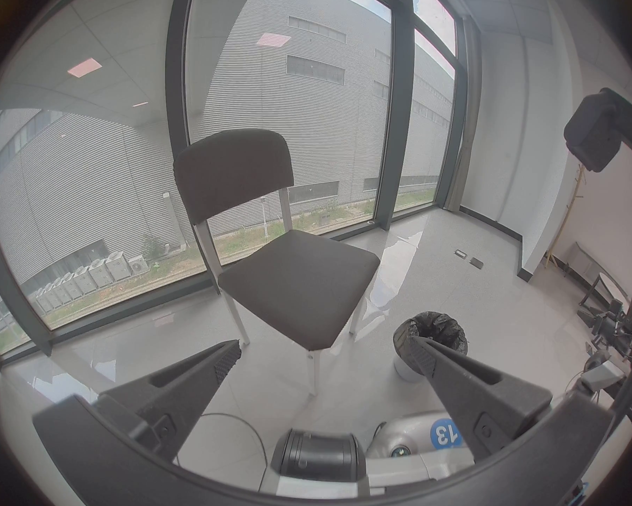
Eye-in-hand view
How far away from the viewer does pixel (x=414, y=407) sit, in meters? Its depth is about 0.51 m.
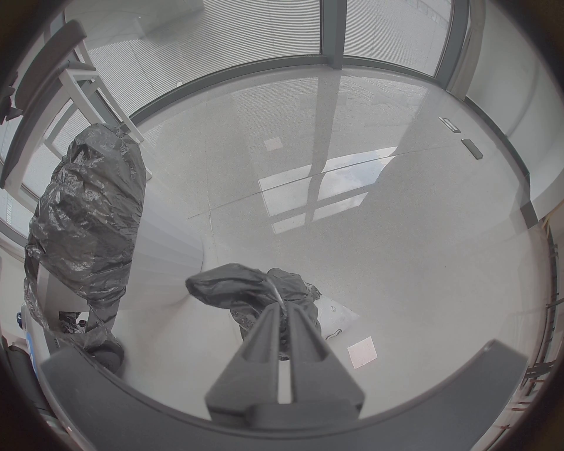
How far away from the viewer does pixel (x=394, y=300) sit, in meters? Its depth is about 0.21 m.
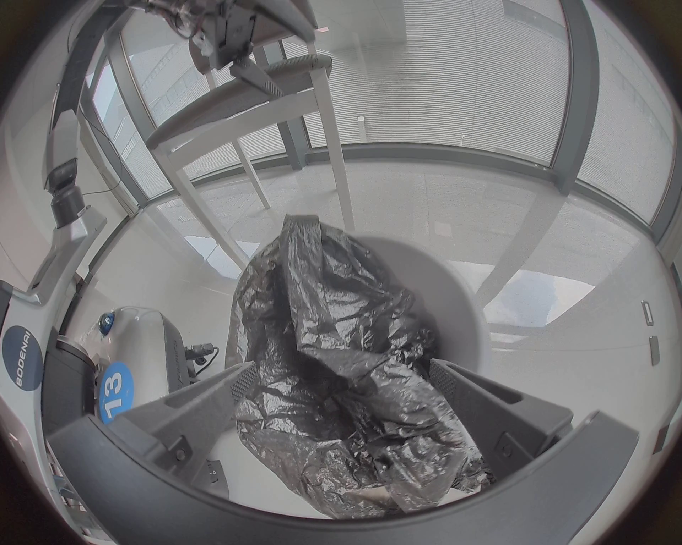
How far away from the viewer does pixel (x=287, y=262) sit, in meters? Its depth is about 0.18 m.
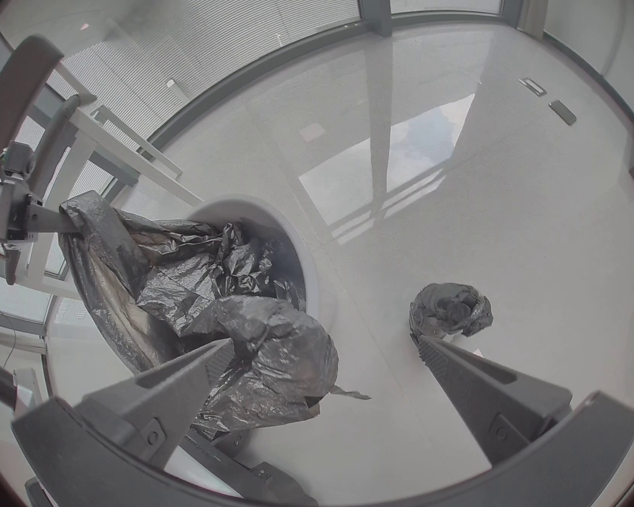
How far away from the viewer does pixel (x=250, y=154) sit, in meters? Its depth is about 0.56 m.
